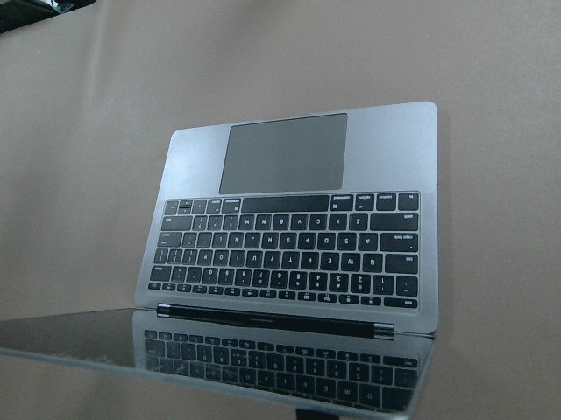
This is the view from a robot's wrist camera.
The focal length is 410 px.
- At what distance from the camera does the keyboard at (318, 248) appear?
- 15 in
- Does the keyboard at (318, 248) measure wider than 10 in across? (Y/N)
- N
